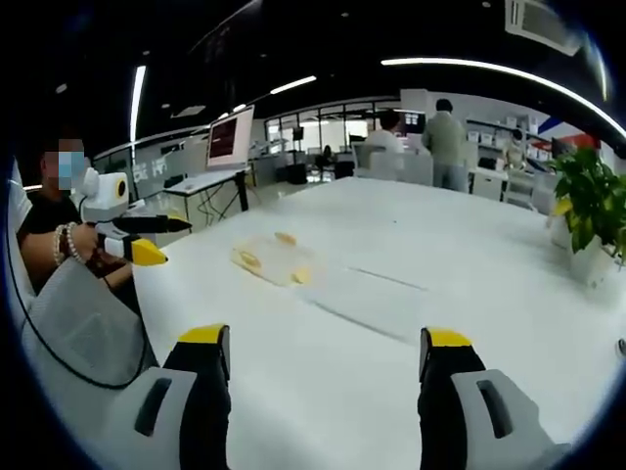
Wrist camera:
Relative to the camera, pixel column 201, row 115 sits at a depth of 448 cm.
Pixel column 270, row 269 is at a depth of 37 cm.
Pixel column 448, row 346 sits 7 cm from the camera.
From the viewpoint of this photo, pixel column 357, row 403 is 15 cm away.
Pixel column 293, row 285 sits 33 cm from the camera.
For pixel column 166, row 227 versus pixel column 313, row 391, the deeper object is pixel column 166, row 227.
